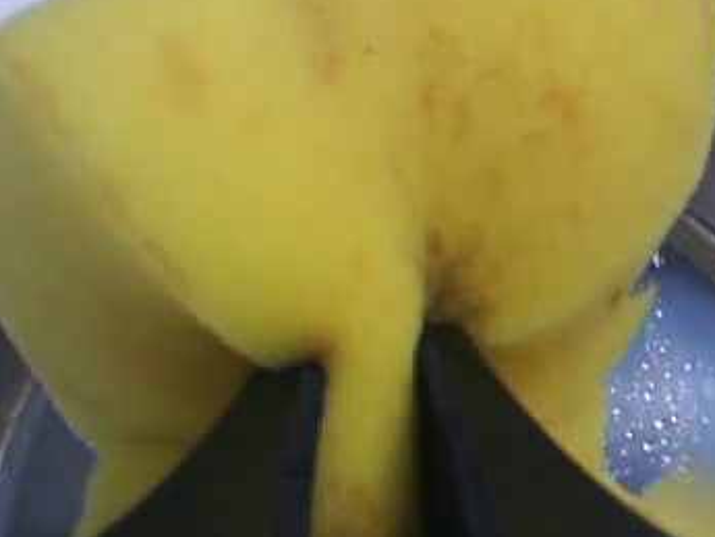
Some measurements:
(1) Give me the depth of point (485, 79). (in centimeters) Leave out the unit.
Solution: 10.8
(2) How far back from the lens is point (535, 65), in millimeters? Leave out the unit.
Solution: 109
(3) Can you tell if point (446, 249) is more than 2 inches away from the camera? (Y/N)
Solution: Y
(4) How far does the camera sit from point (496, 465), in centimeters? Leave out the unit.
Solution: 8.6
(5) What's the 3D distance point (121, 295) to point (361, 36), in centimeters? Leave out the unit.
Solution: 3.6
